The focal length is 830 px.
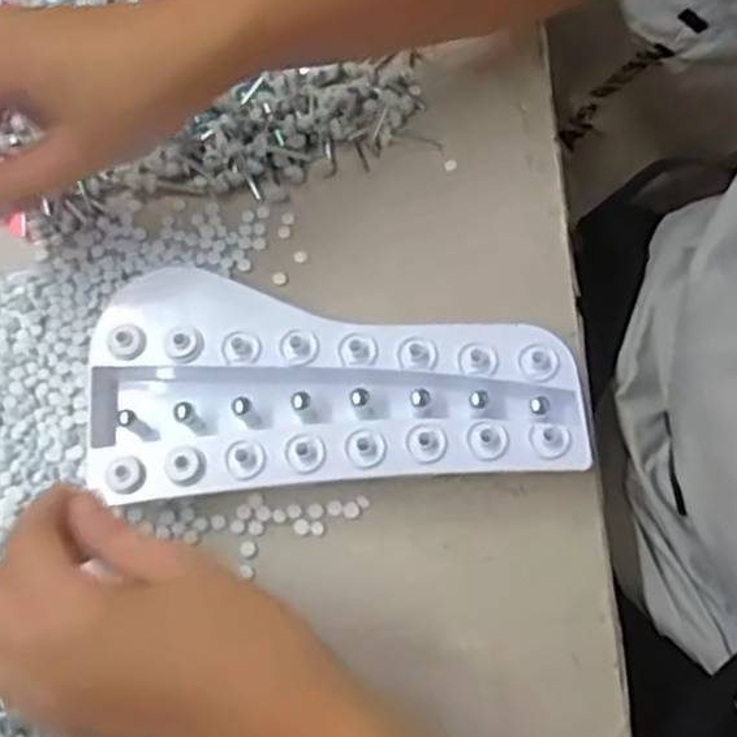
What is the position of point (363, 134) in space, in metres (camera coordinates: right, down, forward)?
(-0.003, -0.129, 0.462)

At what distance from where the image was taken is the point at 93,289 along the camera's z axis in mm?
434

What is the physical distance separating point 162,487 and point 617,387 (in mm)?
255

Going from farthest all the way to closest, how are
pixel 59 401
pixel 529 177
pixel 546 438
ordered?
pixel 529 177 → pixel 59 401 → pixel 546 438

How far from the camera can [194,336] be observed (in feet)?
1.279

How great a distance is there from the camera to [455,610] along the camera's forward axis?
0.379 meters

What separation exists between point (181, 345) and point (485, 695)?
0.210 meters

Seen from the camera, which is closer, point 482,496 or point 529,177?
point 482,496

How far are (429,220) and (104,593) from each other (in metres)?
0.271

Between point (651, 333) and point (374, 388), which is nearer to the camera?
point (374, 388)

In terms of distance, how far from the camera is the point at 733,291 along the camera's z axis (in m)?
0.405

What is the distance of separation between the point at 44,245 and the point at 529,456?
27.9 cm

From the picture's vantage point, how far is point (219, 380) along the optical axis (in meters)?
0.410

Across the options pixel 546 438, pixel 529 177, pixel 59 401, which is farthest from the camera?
pixel 529 177

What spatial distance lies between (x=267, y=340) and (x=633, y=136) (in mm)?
757

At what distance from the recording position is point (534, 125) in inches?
18.51

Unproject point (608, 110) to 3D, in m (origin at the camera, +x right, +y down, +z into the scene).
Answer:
(0.276, -0.297, 0.978)

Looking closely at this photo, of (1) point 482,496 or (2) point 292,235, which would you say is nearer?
(1) point 482,496

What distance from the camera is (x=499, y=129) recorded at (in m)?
0.470

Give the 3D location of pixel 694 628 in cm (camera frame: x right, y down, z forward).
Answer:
(16.9, 13.5, 43.2)

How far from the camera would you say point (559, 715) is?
358 millimetres

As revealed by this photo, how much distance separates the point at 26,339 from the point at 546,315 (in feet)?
0.888

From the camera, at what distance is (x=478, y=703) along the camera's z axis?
360mm
